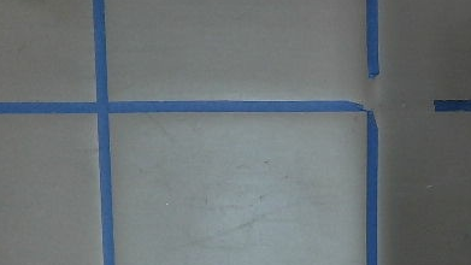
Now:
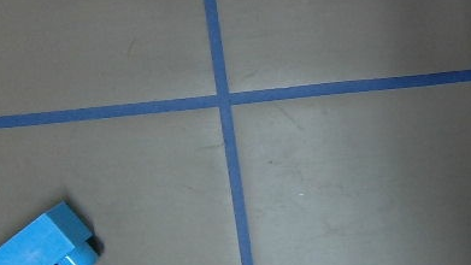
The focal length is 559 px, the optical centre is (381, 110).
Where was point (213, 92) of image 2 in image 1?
[93, 99]
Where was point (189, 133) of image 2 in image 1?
[66, 134]
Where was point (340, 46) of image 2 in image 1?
[217, 67]
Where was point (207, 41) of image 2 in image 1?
[92, 50]
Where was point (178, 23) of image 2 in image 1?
[67, 31]
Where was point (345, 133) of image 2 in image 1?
[214, 149]
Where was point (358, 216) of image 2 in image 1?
[220, 230]
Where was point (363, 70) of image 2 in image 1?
[236, 91]
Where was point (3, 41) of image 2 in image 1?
out of view
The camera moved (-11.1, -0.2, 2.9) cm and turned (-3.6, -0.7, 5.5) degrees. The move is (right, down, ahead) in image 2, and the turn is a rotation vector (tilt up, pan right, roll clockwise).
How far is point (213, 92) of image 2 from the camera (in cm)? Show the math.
In image 1: (93, 99)
Lens distortion: small
With the camera's turn undone = (93, 99) rotated by (3.6, 0.7, -5.5) degrees = (100, 91)
Parallax in x = 100 - 213 = -113 px
Pixels from centre = 100 - 381 = -281 px
Depth = (focal length * move right - pixels from centre * move ahead) / parallax = (559 * (-11.1) - (-281) * 2.9) / (-113) = (-6204.9 - (-814.9)) / (-113) = -5390 / (-113) = 47.7 cm
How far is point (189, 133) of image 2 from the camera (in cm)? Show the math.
In image 1: (66, 134)
Lens distortion: small
With the camera's turn undone = (66, 134) rotated by (3.6, 0.7, -5.5) degrees = (78, 128)
Parallax in x = 78 - 189 = -111 px
Pixels from centre = 78 - 381 = -303 px
Depth = (focal length * move right - pixels from centre * move ahead) / parallax = (559 * (-11.1) - (-303) * 2.9) / (-111) = (-6204.9 - (-878.7)) / (-111) = -5326.2 / (-111) = 48.0 cm
